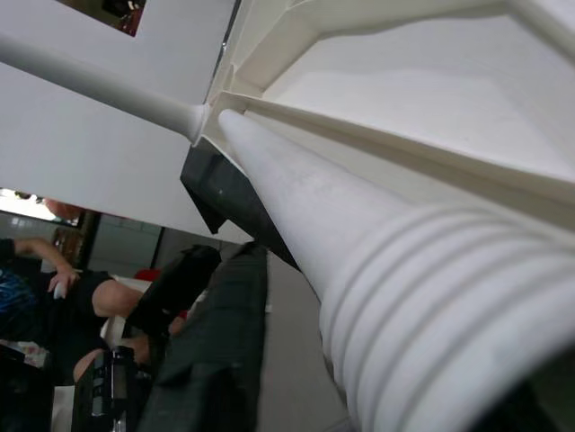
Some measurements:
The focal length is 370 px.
From this vantage point, how far off is the surface at <214, 391>?
About 0.064 m.
How far is the surface at <121, 400> from where the picture was taken?
About 0.185 m.
Depth to the surface at <436, 416>, please.
About 0.064 m.
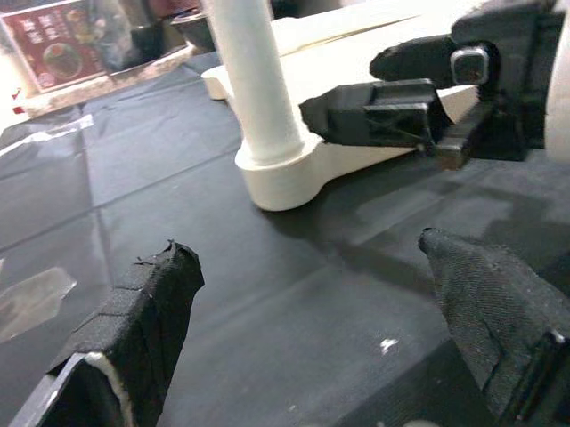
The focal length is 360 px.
From this vantage point, how far off is the surface at <299, 389>?
About 0.140 m.
How far is the socket @ <268, 173> from where the picture was taken?
About 0.226 m.
Depth to the surface at <248, 279>, please.
About 0.196 m.
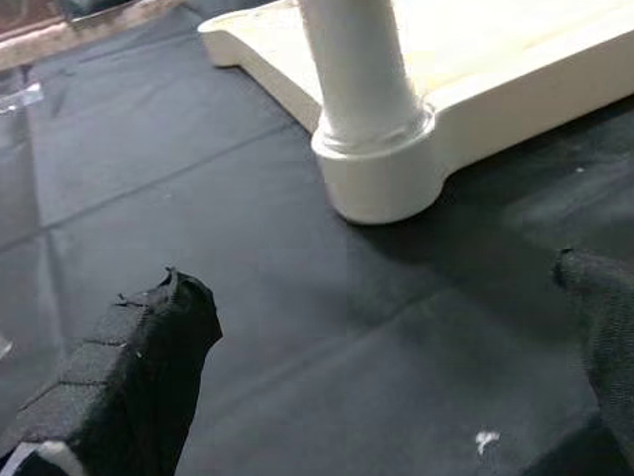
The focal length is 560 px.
From this vantage point, how far off is the corner socket @ <381, 165>?
About 0.215 m.
How far is the surface at <557, 105> from where the picture was taken?
About 0.249 m.
Depth to the surface at <51, 156>, please.
About 0.418 m.
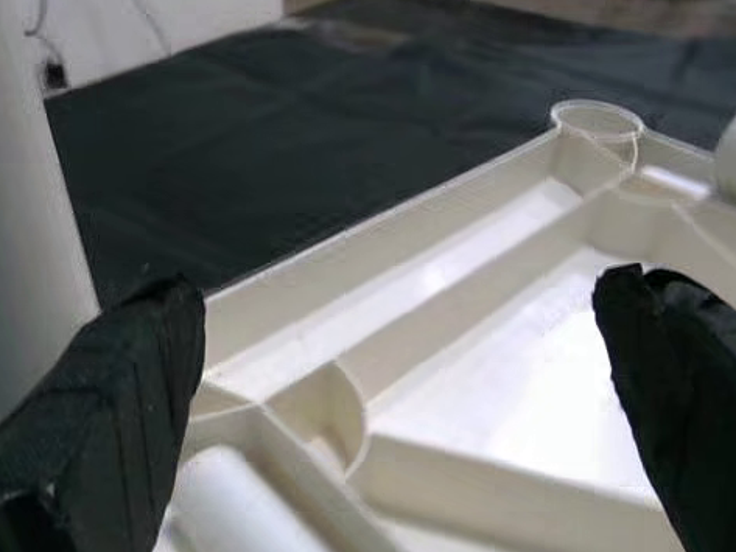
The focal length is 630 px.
From this vantage point, how far off is the surface at <313, 136>?
About 0.413 m.
How far is the surface at <291, 414> from where the picture was taken?
About 0.208 m.
Depth to the surface at <106, 216>, please.
About 0.321 m.
